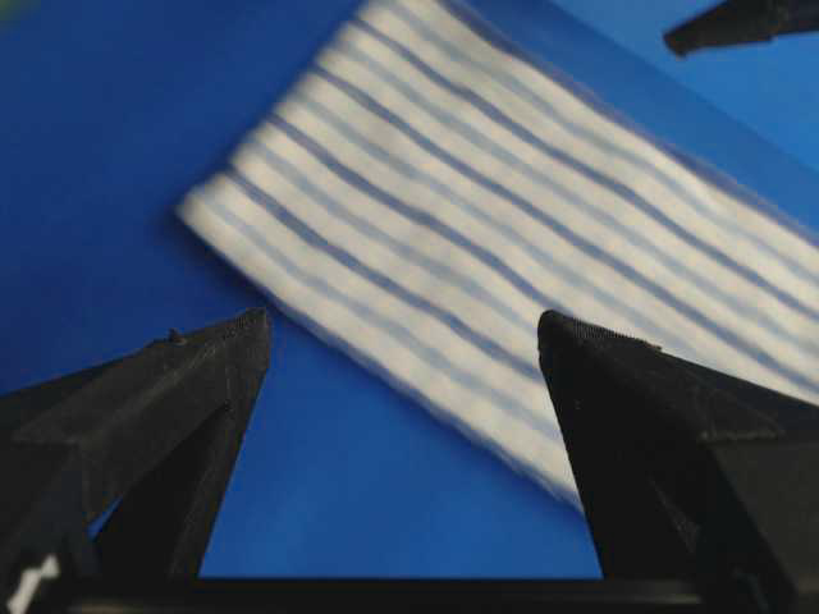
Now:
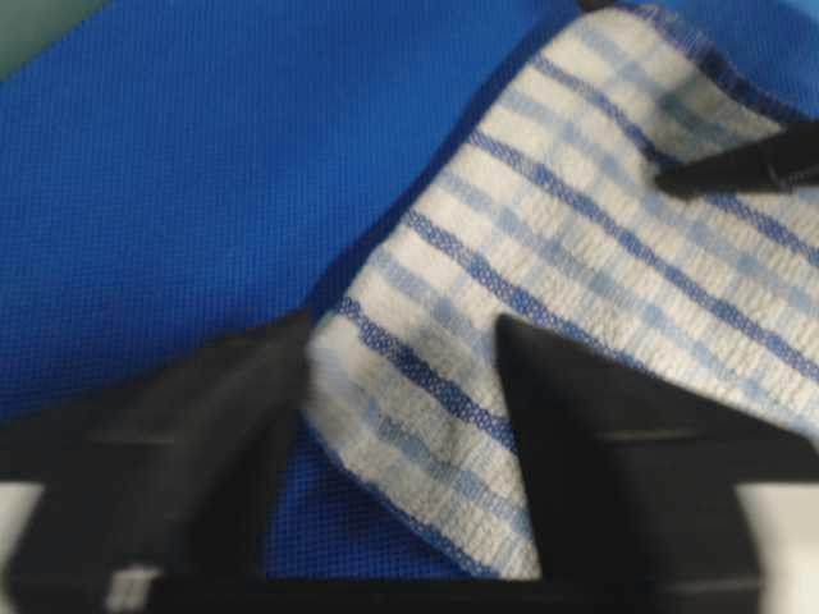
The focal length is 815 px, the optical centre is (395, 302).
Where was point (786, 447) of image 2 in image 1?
on the gripper
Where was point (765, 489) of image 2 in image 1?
moved
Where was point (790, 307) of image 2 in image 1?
[528, 181]
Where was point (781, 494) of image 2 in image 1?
moved
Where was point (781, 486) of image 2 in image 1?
moved
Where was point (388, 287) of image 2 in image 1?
[274, 173]
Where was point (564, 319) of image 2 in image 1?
[387, 191]
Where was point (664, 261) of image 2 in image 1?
[451, 156]
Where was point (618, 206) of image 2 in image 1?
[422, 124]
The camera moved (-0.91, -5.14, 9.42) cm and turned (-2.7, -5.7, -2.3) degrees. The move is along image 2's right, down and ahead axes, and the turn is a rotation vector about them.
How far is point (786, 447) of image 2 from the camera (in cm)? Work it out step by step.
Match in image 1: it moves with the camera, so can't triangulate
Depth by eye ≈ 9.2 cm
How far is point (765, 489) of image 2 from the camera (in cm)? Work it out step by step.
Match in image 1: it moved, so can't triangulate
Depth by eye ≈ 8.8 cm
